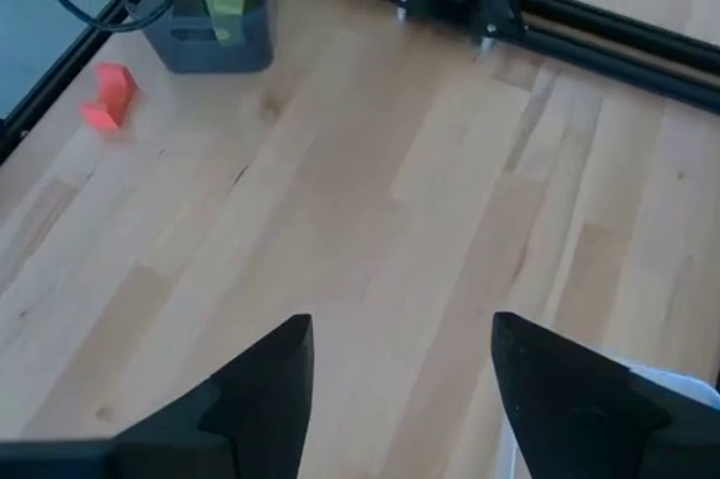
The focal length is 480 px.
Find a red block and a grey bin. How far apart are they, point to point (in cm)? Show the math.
Red block: at (105, 112), depth ≈ 47.9 cm
Grey bin: at (180, 34), depth ≈ 49.3 cm
Gap in the image plane ≈ 11.0 cm
Depth gap = 49.3 - 47.9 = 1.4 cm
Distance = sqrt(gap in the image plane^2 + depth gap^2) = sqrt(11.0^2 + 1.4^2) = 11.1 cm
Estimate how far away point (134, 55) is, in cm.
53.8
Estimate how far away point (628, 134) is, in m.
0.508
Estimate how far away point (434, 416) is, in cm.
40.3
